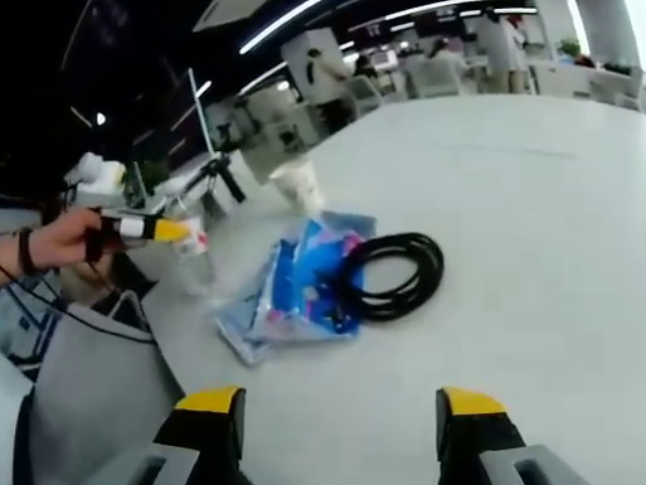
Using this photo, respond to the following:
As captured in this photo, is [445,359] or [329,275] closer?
[445,359]

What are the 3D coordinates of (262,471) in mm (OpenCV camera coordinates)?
(-48, 171, 142)

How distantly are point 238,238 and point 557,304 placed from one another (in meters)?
0.496

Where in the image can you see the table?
(573, 227)

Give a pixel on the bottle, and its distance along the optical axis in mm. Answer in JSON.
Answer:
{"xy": [190, 260], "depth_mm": 348}

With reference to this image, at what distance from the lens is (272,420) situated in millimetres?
179

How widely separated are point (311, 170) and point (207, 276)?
0.234m

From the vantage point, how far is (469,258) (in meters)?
0.232

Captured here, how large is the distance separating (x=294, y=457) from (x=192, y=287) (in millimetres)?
316

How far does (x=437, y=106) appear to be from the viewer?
777 millimetres

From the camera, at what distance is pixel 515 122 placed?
45.7 cm

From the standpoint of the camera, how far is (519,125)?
0.436 m

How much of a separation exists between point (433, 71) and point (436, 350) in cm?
282.2

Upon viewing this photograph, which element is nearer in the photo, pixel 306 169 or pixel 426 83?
pixel 306 169

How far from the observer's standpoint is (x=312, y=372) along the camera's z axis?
20.5 centimetres

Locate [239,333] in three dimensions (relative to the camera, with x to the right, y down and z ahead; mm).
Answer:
(-86, 91, 253)

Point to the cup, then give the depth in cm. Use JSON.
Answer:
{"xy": [296, 185], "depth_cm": 41.9}

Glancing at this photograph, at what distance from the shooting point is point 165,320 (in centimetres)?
38.0

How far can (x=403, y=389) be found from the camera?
162mm

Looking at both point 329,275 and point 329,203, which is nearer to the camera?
point 329,275
